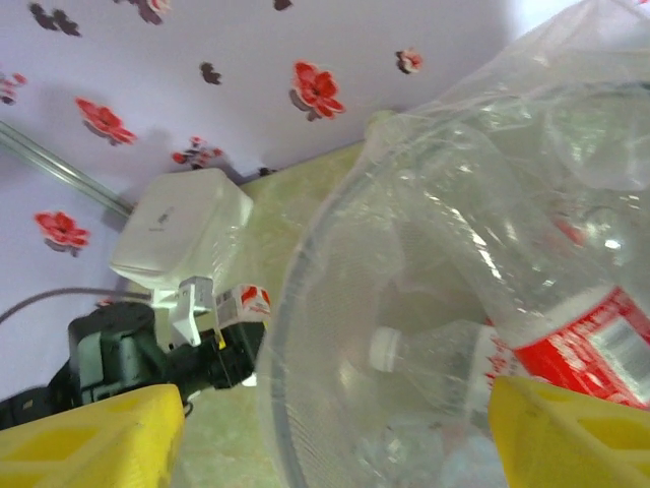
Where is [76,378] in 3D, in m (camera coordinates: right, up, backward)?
(-0.214, -0.114, -0.334)

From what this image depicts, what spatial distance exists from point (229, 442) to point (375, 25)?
2.022ft

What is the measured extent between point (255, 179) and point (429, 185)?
64.8 cm

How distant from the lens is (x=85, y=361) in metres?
0.329

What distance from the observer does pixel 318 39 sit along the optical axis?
0.576m

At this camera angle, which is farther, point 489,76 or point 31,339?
point 31,339

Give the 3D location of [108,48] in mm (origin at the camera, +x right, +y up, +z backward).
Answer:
(-349, 311, -621)

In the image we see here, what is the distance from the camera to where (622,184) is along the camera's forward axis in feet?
0.648

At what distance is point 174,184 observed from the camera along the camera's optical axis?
795mm

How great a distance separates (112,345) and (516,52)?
371 mm

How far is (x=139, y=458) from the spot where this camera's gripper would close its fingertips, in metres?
0.042

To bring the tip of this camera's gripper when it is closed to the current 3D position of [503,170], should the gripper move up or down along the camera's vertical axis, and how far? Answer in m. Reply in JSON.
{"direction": "up", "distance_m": 0.080}

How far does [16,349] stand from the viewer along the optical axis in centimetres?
75.2

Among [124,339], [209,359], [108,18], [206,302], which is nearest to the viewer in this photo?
[124,339]

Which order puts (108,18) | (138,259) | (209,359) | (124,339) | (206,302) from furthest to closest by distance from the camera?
1. (138,259)
2. (108,18)
3. (206,302)
4. (209,359)
5. (124,339)

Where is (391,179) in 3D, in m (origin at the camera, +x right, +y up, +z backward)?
(0.041, 0.042, -0.258)

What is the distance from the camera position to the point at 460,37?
1.813ft

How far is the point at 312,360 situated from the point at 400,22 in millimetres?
498

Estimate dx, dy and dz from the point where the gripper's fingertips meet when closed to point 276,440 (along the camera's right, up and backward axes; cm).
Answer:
(-2.8, -6.4, -11.0)

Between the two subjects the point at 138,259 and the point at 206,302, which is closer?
the point at 206,302

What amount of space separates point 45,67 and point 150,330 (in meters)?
0.579

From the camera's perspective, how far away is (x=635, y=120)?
186mm

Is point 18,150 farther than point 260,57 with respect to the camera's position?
Yes

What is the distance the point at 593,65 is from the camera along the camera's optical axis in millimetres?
199

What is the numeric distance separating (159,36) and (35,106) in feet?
1.094

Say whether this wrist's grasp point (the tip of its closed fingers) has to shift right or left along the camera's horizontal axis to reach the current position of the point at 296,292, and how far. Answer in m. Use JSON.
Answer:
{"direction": "left", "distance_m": 0.021}

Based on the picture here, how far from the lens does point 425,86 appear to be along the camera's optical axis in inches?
24.63
